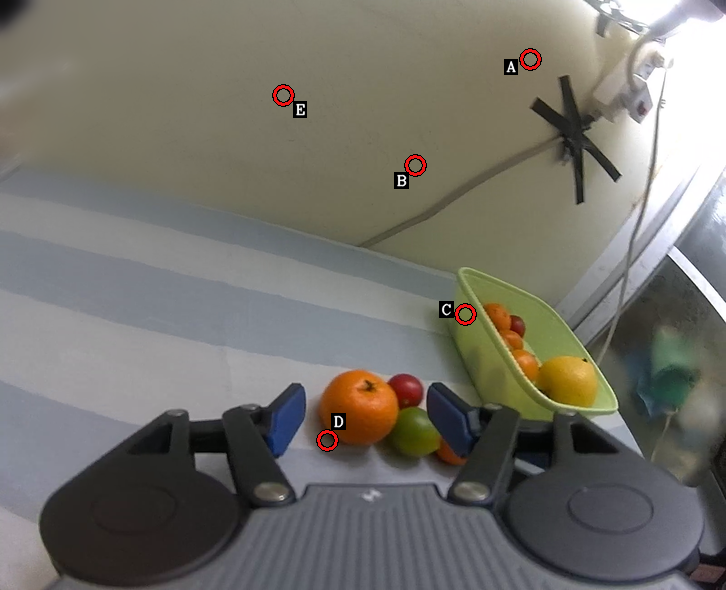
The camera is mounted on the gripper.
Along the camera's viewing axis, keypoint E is ten inches out.
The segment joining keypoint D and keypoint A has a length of sixteen inches.
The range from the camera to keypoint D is seven inches.
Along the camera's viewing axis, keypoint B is fourteen inches out.
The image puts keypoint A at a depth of ten inches.
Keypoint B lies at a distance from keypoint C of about seven inches.
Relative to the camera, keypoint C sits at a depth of twelve inches.
